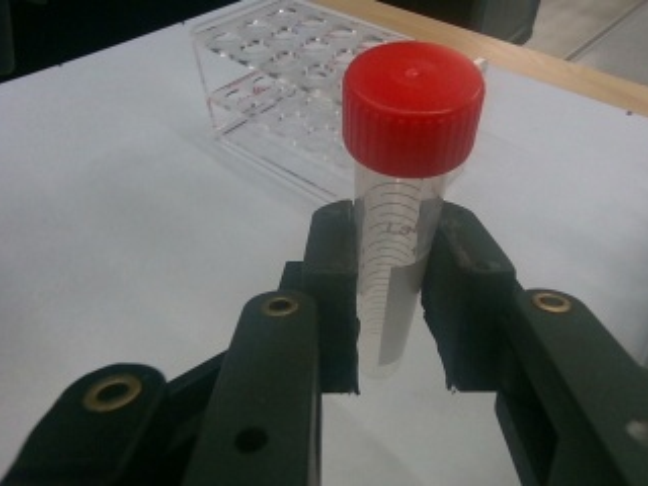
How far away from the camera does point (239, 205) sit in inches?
10.52

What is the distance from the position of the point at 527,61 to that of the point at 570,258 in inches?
11.19

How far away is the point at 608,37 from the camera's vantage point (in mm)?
2026

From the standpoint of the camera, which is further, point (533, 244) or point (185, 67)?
point (185, 67)

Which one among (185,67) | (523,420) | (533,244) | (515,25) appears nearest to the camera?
(523,420)

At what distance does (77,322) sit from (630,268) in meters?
0.28

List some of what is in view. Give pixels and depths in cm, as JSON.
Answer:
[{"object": "red cap", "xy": [414, 100], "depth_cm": 5.5}]

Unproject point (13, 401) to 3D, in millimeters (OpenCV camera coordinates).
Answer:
(-127, 65, 190)

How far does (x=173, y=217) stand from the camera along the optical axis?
0.26 metres

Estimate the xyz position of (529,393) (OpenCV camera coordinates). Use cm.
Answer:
(3.1, 2.3, 6.5)

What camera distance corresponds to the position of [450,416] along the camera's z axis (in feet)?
0.58

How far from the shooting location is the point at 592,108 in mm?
325

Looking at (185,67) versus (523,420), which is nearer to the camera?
(523,420)

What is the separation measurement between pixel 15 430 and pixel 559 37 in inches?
97.34

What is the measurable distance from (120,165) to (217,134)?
0.215 feet

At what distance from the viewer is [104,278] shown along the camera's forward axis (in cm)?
23.3

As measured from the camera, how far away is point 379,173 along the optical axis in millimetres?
62

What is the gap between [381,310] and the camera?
9.0 centimetres
